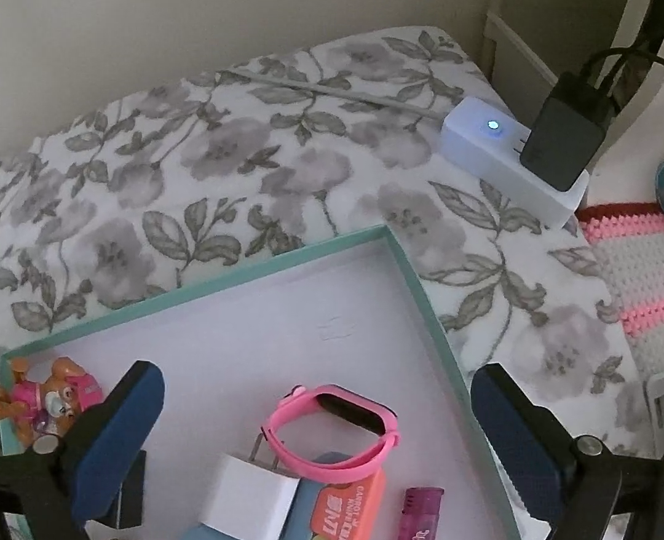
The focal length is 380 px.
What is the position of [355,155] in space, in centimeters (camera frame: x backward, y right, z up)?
(-27.0, 1.8, 8.4)

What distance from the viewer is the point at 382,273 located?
22.7cm

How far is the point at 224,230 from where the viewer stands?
247mm

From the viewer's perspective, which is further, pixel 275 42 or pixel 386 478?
pixel 275 42

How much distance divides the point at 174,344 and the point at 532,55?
42.5 cm

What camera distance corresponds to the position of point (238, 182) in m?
0.267

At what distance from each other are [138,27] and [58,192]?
0.637ft

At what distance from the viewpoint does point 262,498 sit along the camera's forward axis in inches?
6.12

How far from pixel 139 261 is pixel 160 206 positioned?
46 mm

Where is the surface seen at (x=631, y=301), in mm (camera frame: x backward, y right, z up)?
(-220, 226, -26)

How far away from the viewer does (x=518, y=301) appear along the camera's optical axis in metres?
0.218

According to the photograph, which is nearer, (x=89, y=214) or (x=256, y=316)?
(x=256, y=316)

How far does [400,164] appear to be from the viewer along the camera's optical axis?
26.5 cm

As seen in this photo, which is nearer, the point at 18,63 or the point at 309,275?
the point at 309,275

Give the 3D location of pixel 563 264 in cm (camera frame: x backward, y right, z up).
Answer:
(-22.5, 15.9, 0.2)

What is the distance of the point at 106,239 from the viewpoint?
246mm

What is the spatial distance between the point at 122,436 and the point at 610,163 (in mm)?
321

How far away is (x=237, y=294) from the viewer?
222 mm

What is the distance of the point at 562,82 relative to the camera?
171 millimetres

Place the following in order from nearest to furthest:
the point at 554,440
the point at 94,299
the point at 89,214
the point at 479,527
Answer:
the point at 554,440
the point at 479,527
the point at 94,299
the point at 89,214

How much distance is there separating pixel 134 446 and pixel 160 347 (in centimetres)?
14.7

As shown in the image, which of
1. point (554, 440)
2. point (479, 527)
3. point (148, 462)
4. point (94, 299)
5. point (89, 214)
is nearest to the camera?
point (554, 440)

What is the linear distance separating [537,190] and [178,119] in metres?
0.299
